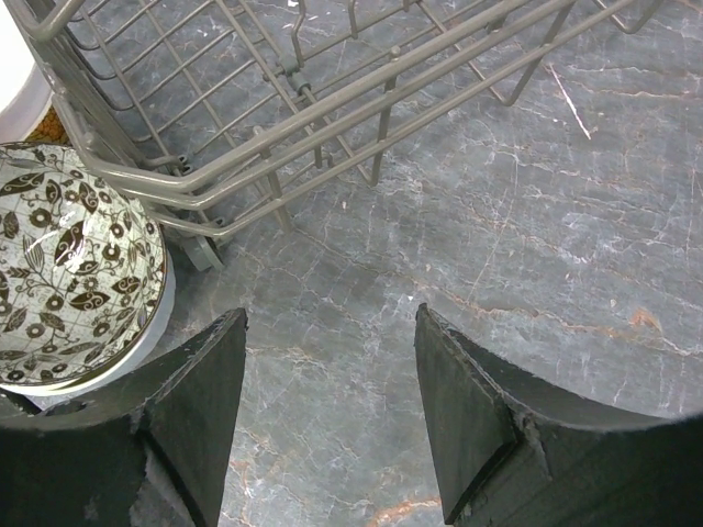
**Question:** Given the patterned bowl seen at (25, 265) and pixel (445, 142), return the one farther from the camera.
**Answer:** It would be pixel (445, 142).

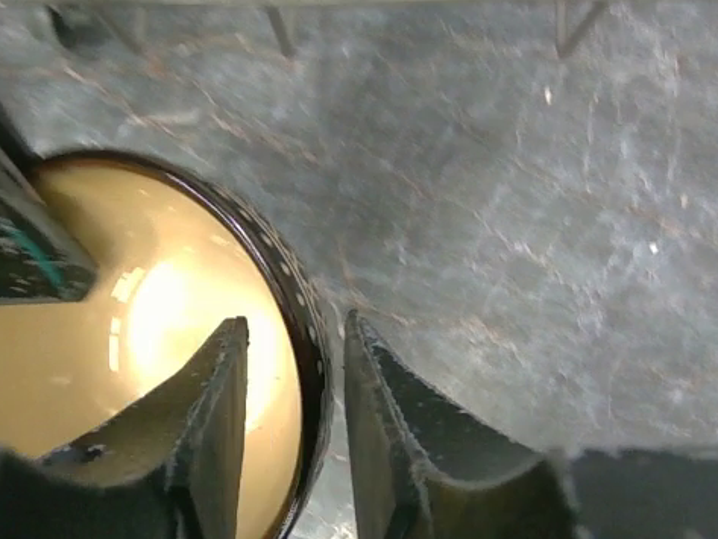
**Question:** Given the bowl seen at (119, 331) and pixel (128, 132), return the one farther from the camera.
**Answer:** It would be pixel (128, 132).

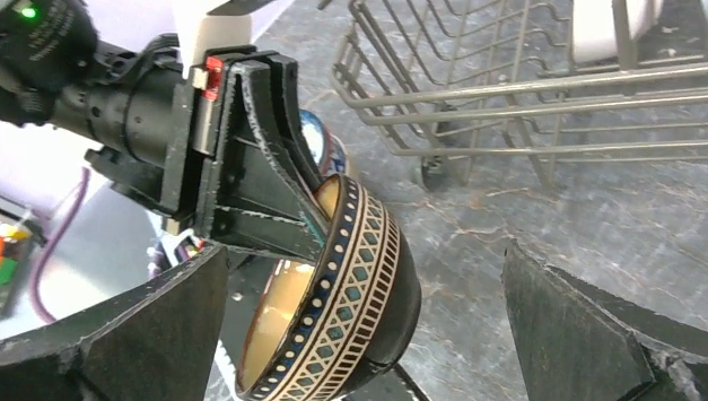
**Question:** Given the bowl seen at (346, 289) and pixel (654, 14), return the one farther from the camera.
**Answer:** It would be pixel (654, 14).

